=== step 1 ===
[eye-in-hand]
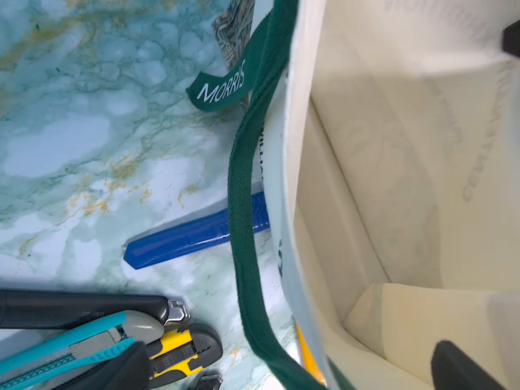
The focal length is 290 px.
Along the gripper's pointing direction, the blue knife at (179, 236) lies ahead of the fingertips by 16.1 cm.
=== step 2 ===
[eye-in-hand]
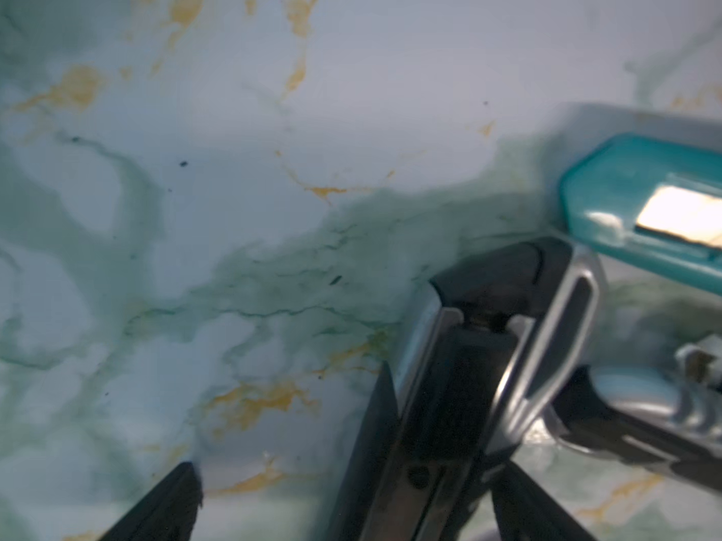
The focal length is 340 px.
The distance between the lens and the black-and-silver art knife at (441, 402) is 7.3 cm.
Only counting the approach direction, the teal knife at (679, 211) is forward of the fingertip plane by 1.1 cm.
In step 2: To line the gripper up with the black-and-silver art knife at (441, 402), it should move 2.2 cm right and 3.5 cm up.
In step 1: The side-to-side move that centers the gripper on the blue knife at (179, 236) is 9.7 cm left.
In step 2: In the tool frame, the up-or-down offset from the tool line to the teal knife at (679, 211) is 6.8 cm up.
